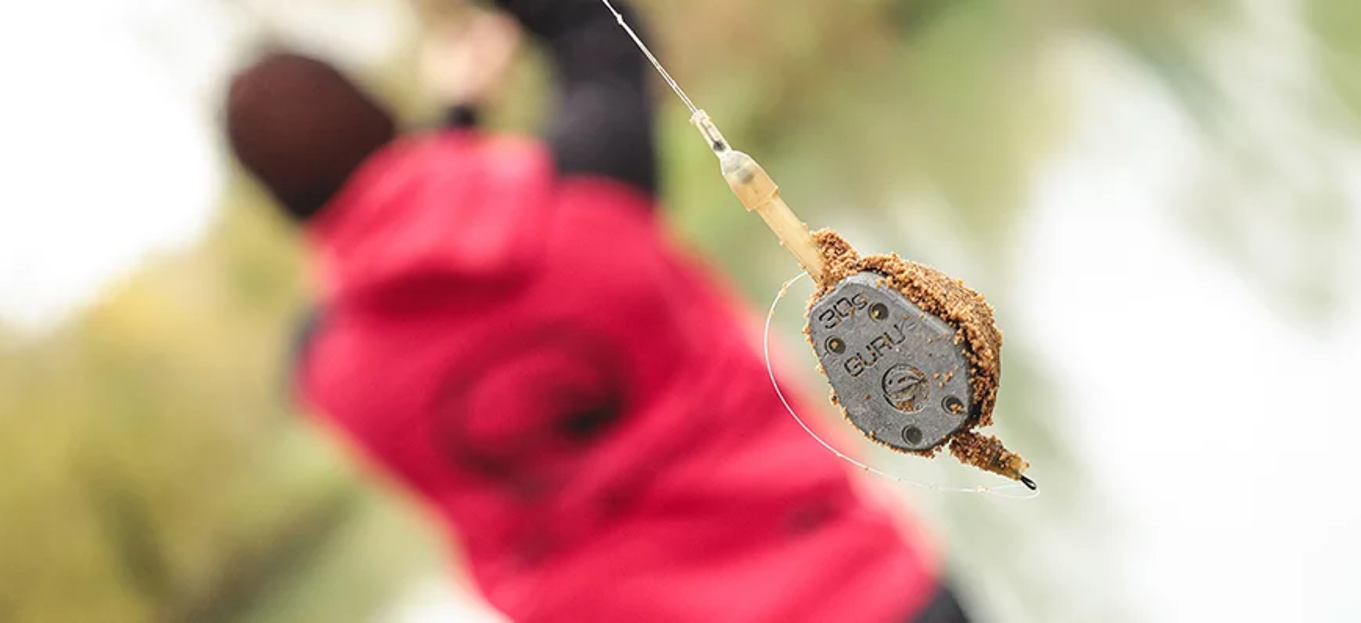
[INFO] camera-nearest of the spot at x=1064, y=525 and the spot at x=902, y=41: the spot at x=1064, y=525
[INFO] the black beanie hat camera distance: 2.01 m
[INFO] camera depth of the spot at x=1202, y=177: 2.17 m
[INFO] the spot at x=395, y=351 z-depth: 1.89 m
